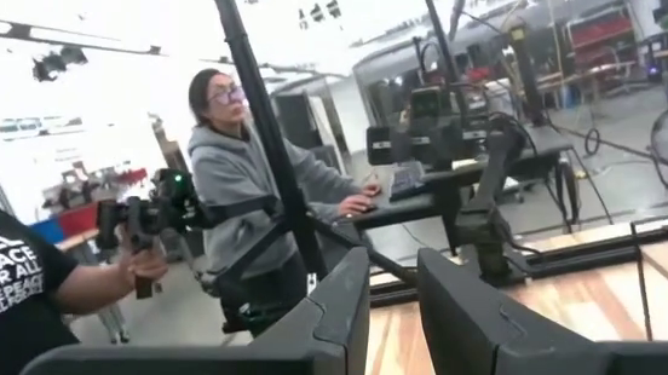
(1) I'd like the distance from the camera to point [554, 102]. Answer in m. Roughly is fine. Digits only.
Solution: 3.90
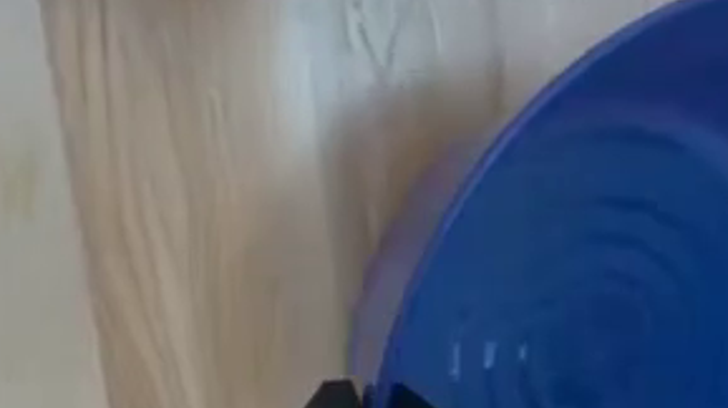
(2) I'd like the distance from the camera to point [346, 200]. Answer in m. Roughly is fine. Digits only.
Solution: 0.15
